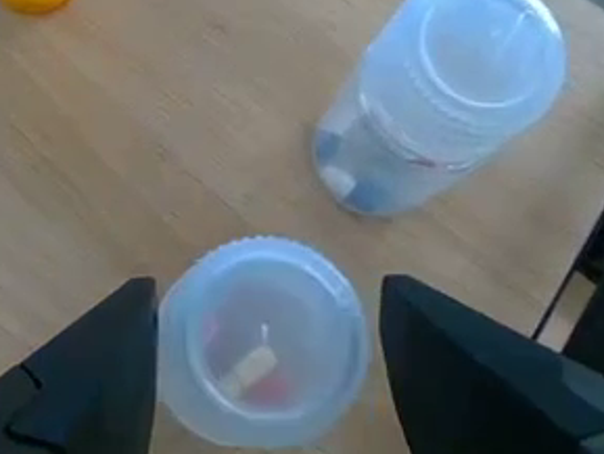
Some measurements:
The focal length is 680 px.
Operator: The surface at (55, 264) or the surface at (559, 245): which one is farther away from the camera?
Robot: the surface at (559, 245)
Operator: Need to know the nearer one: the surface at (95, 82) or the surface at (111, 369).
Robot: the surface at (111, 369)
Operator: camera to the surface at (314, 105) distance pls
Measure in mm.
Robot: 176 millimeters
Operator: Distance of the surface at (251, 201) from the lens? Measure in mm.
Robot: 166 millimeters
